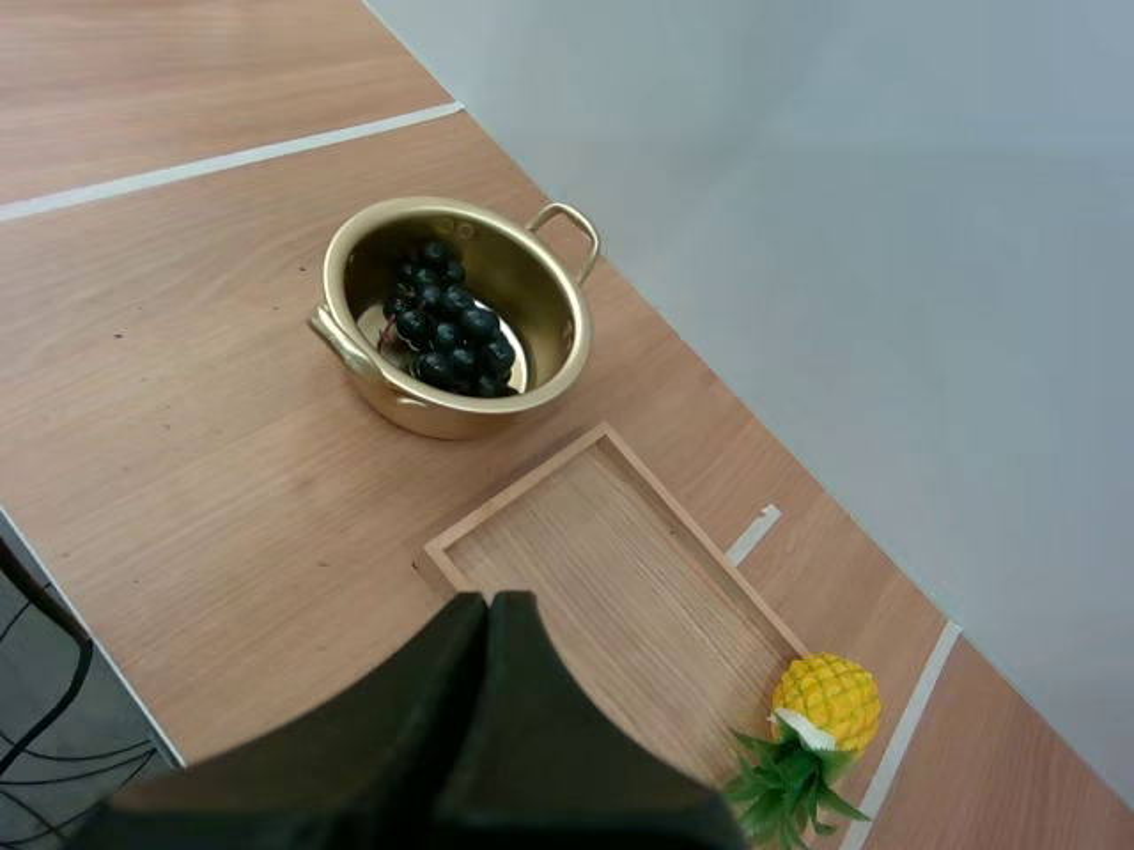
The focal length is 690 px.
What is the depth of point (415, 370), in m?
0.412
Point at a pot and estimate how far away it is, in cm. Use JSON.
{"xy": [408, 401], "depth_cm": 37.8}
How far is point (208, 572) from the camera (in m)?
0.346
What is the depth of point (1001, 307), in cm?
41.0
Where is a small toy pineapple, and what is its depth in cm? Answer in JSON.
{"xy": [807, 726], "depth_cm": 36.6}
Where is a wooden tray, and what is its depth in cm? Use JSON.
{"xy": [612, 594], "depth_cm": 42.2}
